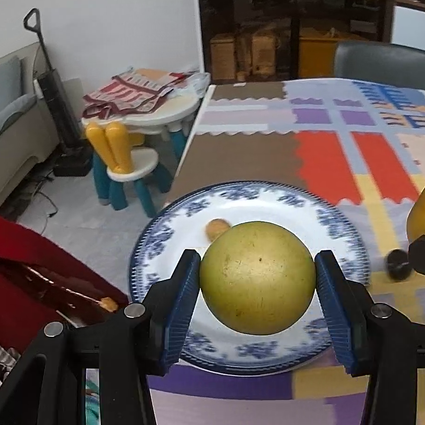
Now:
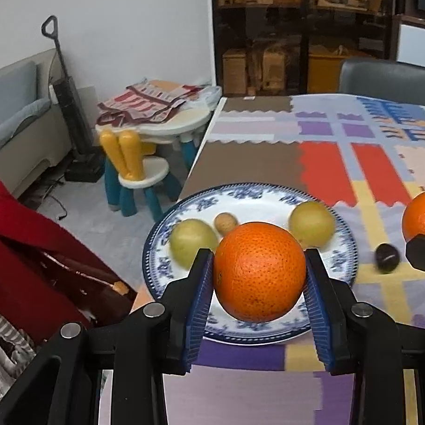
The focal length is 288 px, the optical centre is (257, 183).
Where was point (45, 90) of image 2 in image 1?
[30, 85]
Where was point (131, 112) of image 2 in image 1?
[117, 103]
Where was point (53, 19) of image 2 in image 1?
[35, 12]
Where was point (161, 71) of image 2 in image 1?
[147, 59]
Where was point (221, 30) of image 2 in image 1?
[208, 15]
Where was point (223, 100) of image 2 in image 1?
[212, 87]
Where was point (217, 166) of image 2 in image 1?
[208, 162]
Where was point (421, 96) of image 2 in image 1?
[420, 80]
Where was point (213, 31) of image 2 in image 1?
[200, 15]
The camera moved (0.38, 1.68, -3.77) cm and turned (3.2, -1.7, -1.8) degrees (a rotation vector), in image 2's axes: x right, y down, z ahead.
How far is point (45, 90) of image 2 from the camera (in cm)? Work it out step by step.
Same point in image 1: (30, 85)
Lens distortion: too large to triangulate
Depth ≈ 147.7 cm
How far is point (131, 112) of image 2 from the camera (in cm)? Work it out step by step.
Same point in image 1: (117, 103)
Lens distortion: too large to triangulate
Depth ≈ 121.5 cm
